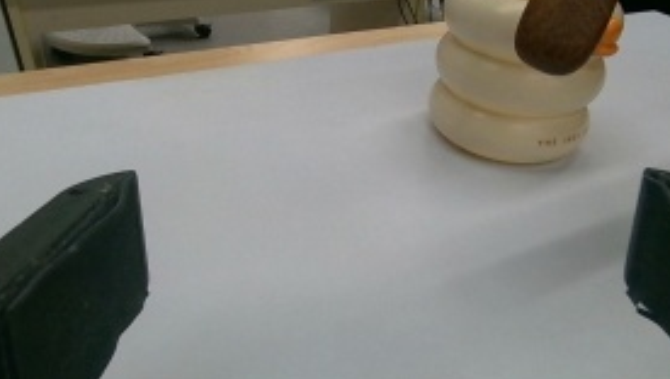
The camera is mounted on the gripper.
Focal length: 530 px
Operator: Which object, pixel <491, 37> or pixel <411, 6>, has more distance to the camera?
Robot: pixel <411, 6>
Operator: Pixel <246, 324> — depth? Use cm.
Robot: 22
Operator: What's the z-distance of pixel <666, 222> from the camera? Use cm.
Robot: 8
